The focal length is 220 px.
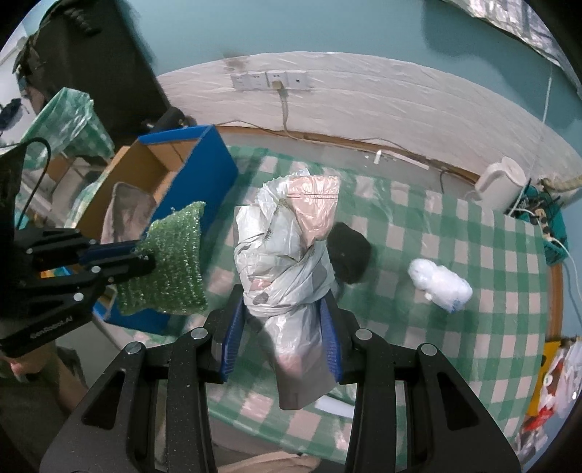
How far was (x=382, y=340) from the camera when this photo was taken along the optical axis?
0.07m

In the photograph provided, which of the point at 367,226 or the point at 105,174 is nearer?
the point at 367,226

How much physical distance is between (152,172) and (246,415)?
0.50m

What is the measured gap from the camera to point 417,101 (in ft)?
1.83

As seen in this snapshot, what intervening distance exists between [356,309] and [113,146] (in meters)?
0.97

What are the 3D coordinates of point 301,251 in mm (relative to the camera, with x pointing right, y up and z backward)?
(9, -7, -100)

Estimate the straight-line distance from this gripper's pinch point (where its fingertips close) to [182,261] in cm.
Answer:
7.9

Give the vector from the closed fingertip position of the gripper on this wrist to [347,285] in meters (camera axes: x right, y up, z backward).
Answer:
(0.085, -0.028, -0.150)

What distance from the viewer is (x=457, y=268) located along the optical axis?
0.25 m

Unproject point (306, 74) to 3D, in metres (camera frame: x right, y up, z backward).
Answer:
(0.088, 0.582, -0.656)

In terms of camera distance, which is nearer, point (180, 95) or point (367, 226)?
point (367, 226)

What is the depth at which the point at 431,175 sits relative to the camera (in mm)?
732

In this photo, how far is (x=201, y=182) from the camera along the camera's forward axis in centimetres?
30.4

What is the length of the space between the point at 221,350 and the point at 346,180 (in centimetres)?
31.2

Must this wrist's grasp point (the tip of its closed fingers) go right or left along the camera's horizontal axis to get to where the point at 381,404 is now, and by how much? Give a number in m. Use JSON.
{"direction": "right", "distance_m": 0.026}

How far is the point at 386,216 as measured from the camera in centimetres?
30.4

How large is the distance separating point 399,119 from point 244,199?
689mm

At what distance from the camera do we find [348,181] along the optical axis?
329 mm

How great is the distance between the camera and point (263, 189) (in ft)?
0.37

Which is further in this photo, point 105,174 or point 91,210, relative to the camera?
point 105,174

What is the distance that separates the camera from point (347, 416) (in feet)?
0.59

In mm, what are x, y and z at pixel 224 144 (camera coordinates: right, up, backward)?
(-93, 146, -334)

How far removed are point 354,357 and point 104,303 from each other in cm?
30.6

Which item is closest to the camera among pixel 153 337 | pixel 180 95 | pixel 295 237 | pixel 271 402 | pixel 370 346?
pixel 370 346

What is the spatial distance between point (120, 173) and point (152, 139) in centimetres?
9.6

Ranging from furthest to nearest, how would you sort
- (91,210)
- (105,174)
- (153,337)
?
(105,174) > (91,210) > (153,337)

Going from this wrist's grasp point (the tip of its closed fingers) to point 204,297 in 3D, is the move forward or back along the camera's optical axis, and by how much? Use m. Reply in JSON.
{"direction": "forward", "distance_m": 0.022}
